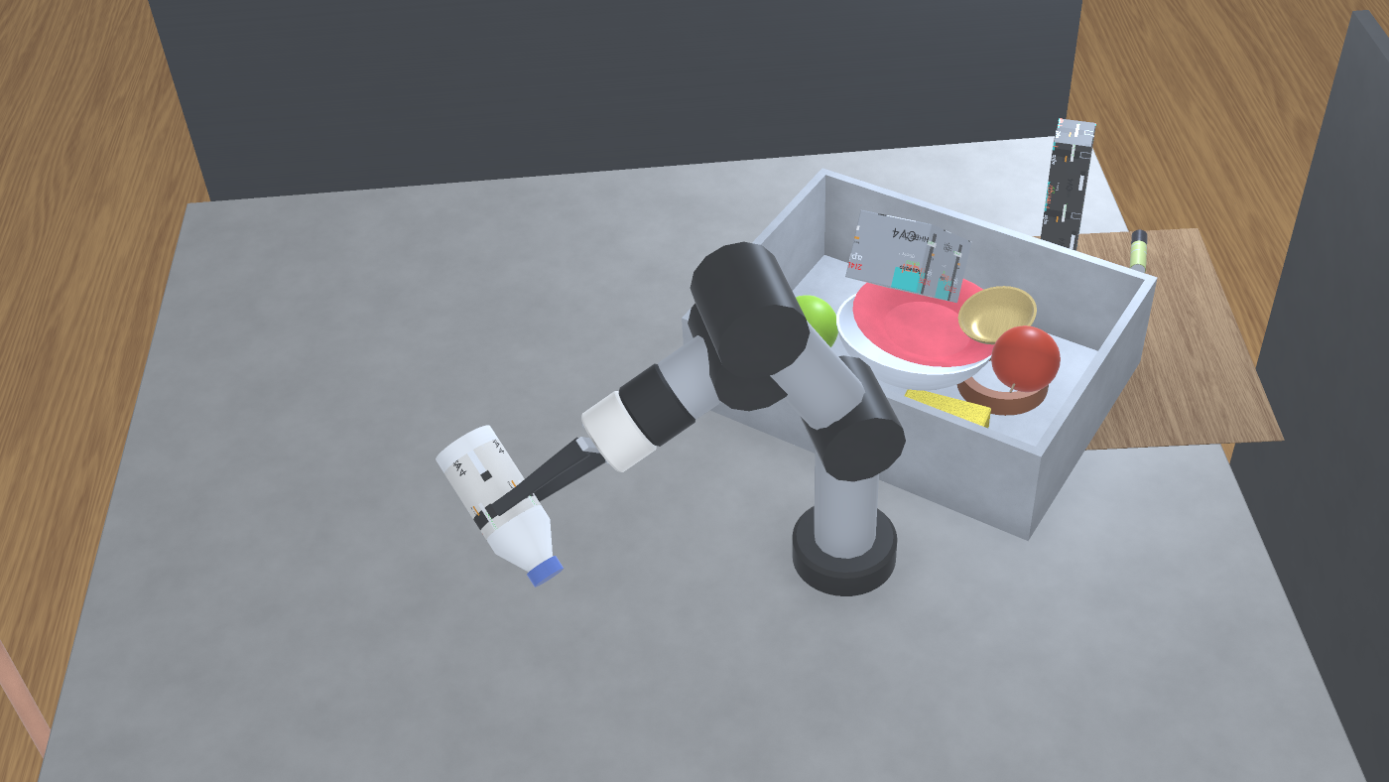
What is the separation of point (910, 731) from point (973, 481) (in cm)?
27.1

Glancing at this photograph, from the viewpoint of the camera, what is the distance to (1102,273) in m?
1.705

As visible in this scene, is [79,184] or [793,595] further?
[79,184]

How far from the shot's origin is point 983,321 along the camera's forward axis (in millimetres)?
1706

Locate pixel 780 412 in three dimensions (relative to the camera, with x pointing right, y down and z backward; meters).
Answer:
(0.089, 0.022, -1.674)

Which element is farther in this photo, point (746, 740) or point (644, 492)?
point (644, 492)

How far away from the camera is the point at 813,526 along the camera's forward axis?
1.567 meters

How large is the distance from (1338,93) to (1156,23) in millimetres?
1957

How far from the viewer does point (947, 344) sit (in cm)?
170.0

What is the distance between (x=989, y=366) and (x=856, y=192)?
25.1 cm

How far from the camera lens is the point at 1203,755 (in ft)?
4.603

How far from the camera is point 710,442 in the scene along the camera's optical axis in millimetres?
1705

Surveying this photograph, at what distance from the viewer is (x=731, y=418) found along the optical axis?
172.6 cm

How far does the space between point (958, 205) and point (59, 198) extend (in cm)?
237.8

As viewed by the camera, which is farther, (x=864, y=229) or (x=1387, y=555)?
(x=1387, y=555)

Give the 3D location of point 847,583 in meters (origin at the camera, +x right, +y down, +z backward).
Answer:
(0.146, 0.183, -1.528)

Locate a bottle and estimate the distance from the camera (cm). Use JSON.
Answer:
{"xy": [488, 483], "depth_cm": 138.1}

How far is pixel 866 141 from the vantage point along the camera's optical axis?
2215 mm
